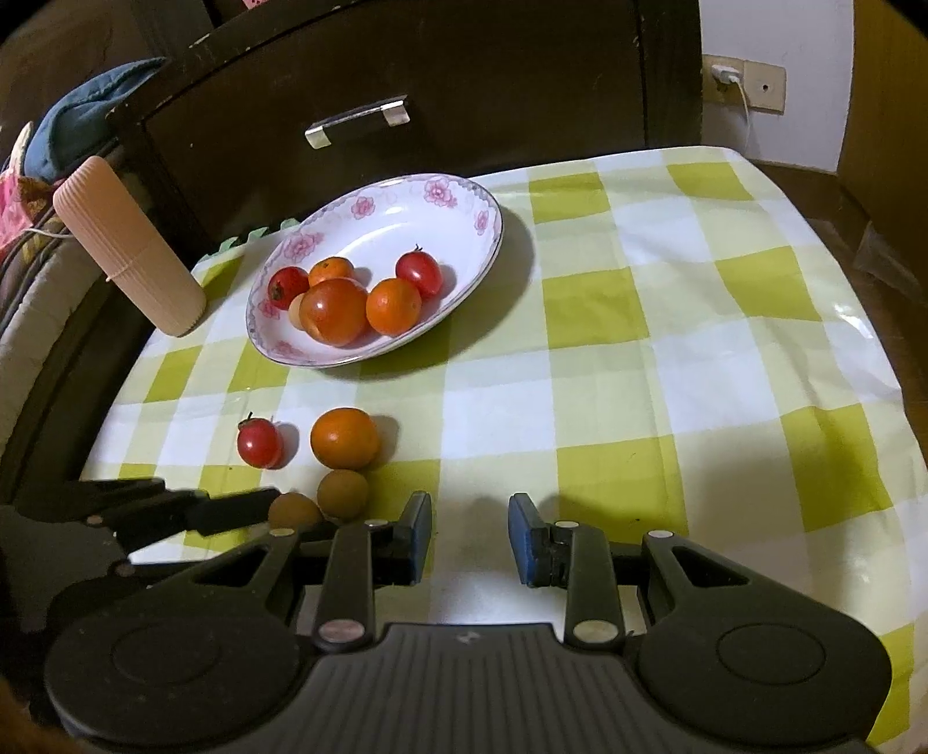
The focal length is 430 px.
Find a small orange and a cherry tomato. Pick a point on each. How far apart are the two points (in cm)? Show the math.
Small orange: pixel (394, 302), depth ≈ 23.2 cm
Cherry tomato: pixel (259, 441), depth ≈ 22.5 cm
Offset in the image plane ≈ 10.9 cm
Depth offset = 23.2 - 22.5 = 0.7 cm
Distance = √(offset in the image plane² + depth offset²) = √(10.9² + 0.7²) = 10.9 cm
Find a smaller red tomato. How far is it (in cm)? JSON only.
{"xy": [417, 268], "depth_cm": 24.9}
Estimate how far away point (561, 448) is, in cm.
19.9
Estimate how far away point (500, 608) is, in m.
0.17
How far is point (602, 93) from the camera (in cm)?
25.6
